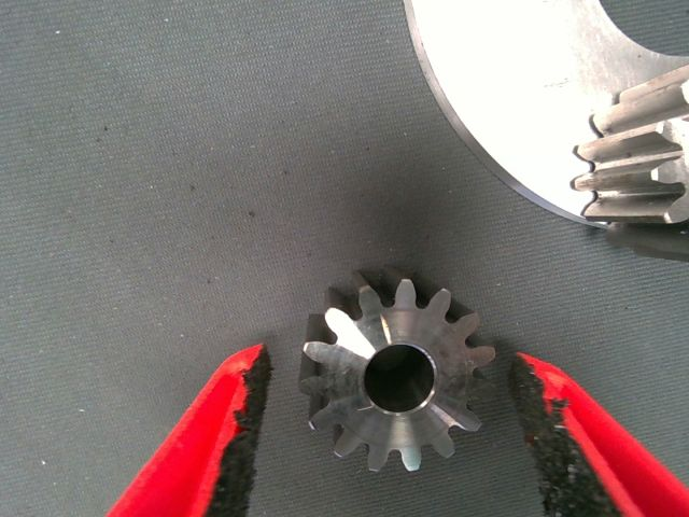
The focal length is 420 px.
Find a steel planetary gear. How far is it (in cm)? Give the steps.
Position in the image: (389, 385)
Opposite edges: (375, 469), (412, 283)
Span in the image = √((412 - 375)² + (469 - 283)²) = 190 px
True span ≈ 3.9 cm
Distance from the camera = focal length × true span / span in the image = 420 × 3.9 / 190 = 8.6 cm
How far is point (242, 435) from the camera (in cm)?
7.6
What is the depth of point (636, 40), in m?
0.104
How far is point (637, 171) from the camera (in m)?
0.080
